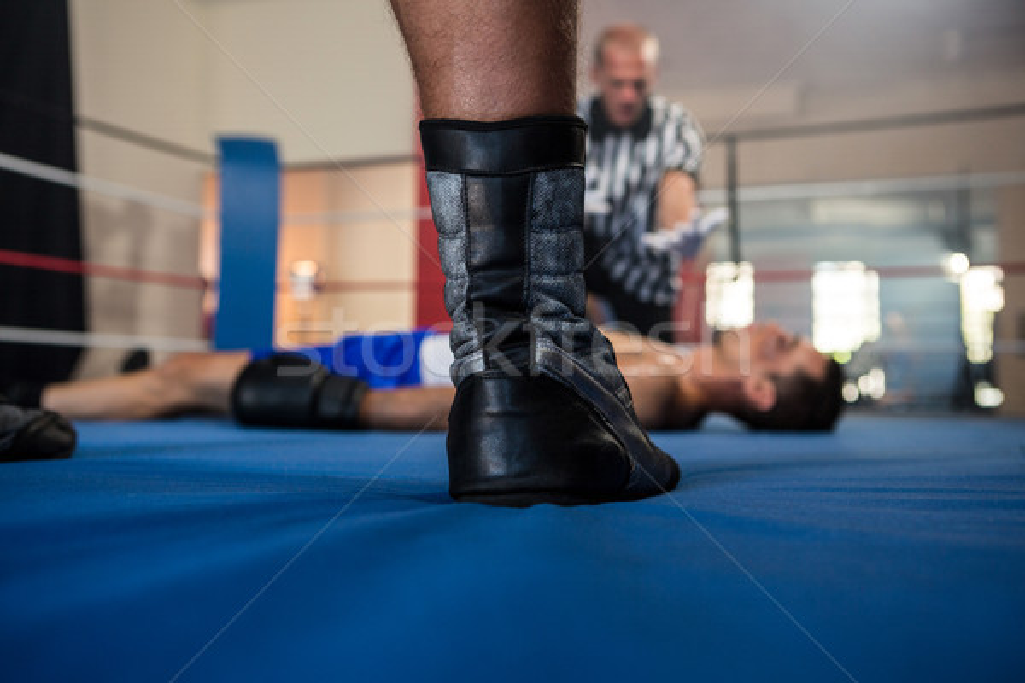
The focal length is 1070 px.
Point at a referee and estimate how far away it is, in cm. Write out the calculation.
Position in the image: (636, 181)
Edges: (629, 24), (643, 332)
Apparent size = √((643 − 629)² + (332 − 24)²) = 308 px
Physical size ≈ 90.0 cm
Distance = focal length × physical size ÷ apparent size = 1070 × 90.0 ÷ 308 = 312.7 cm
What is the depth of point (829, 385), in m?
2.042
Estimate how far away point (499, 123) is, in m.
1.030
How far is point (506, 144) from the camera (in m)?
1.033
